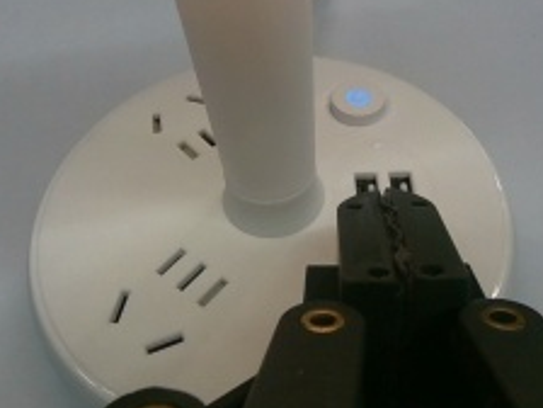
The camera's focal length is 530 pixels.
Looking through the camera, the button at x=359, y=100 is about 15 centimeters away.
